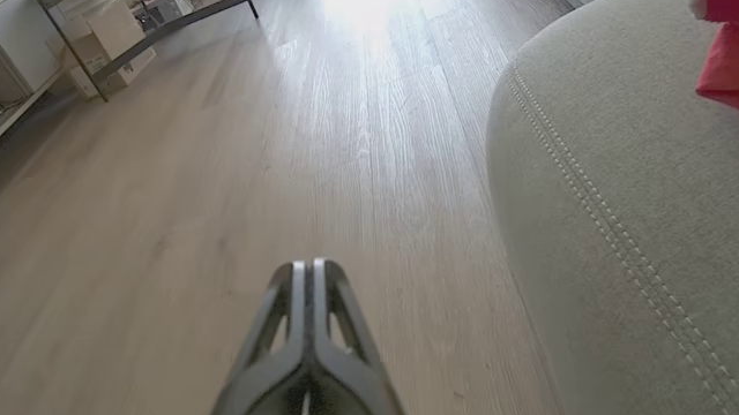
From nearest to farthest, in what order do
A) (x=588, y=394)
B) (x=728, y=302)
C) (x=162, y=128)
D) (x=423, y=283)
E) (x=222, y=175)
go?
(x=728, y=302)
(x=588, y=394)
(x=423, y=283)
(x=222, y=175)
(x=162, y=128)

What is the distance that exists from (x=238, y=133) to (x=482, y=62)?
62.4cm

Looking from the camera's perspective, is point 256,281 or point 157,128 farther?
point 157,128

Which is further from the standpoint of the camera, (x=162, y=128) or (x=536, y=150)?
(x=162, y=128)

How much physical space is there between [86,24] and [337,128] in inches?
57.34

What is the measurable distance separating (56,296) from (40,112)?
5.657ft

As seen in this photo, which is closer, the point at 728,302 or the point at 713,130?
the point at 728,302

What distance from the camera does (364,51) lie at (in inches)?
61.78

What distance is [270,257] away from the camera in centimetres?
98.5

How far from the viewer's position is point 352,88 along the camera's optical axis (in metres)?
1.41

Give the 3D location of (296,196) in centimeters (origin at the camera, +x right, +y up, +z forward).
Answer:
(-14.4, 2.0, 111.2)

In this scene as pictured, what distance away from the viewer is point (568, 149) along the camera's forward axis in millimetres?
371

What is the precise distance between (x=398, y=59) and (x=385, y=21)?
29.7 centimetres

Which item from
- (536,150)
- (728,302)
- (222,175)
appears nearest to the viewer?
(728,302)

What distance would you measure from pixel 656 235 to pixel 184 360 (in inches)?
29.28

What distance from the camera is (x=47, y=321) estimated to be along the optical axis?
3.598ft

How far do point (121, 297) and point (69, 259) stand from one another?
29.9 cm

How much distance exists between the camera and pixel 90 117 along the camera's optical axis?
2.13 metres

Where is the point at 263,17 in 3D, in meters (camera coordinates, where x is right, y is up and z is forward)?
(-0.433, 0.775, 2.287)

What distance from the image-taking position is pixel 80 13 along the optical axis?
213.1 cm

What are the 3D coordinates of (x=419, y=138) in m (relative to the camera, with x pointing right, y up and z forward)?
(0.093, 0.130, 1.108)

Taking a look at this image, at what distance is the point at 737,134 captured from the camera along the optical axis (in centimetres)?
29.4

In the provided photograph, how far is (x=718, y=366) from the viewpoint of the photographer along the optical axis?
23.2cm
